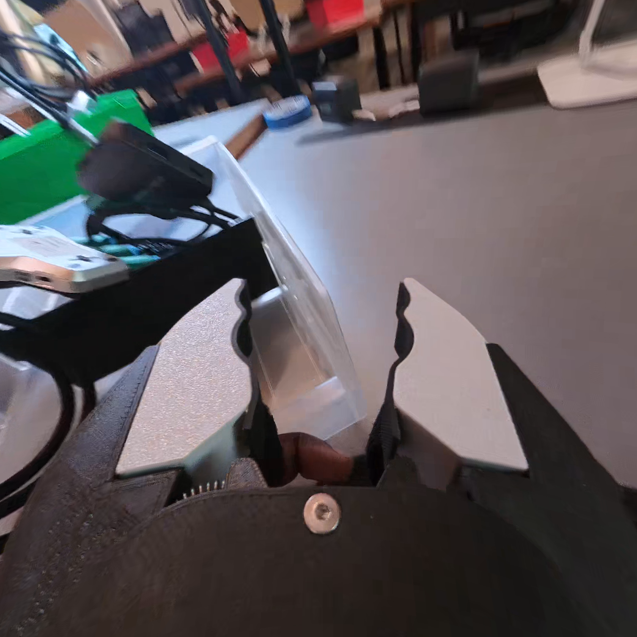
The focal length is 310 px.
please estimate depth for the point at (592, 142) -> 28.5 cm or so.
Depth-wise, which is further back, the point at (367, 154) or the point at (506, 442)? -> Farther: the point at (367, 154)
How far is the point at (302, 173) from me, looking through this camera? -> Close to 42.9 cm.
